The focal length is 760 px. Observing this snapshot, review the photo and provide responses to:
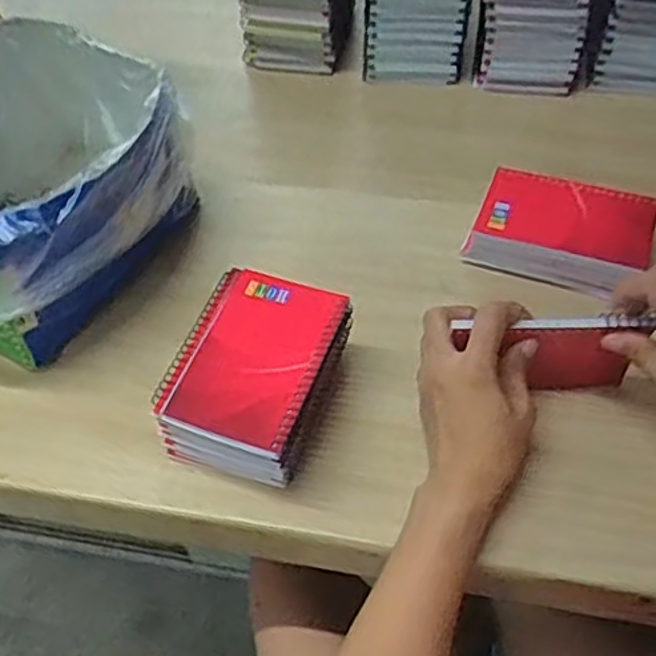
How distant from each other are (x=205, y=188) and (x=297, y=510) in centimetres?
34.1

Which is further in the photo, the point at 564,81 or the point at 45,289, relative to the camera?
the point at 564,81

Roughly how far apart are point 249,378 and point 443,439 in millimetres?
136

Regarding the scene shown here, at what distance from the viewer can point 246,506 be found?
53.3 cm

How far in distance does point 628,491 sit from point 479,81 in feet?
1.61

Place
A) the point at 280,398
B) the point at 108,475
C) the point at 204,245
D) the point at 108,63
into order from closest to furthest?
the point at 280,398 < the point at 108,475 < the point at 108,63 < the point at 204,245

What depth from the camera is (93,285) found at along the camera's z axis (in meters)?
0.63

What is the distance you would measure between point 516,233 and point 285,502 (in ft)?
0.97

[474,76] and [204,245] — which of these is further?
[474,76]

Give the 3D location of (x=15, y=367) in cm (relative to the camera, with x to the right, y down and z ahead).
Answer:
(-25.6, 3.3, 61.2)

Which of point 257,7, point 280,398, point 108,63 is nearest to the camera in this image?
point 280,398

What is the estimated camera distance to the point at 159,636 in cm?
141.3

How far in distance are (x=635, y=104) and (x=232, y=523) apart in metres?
0.62

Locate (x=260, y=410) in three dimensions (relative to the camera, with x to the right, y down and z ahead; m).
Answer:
(-0.045, 0.054, 0.494)

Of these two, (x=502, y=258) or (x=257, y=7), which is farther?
(x=257, y=7)

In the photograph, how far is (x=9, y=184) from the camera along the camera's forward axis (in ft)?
2.37

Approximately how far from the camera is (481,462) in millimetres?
485

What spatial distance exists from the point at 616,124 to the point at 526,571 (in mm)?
522

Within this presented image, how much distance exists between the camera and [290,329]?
53.6 cm

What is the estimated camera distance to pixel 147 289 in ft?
2.16

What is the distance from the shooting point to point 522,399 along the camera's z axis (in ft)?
1.67

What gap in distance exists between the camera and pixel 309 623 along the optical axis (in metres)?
0.69

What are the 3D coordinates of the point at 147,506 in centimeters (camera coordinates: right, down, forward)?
(-13.1, 12.9, 53.9)
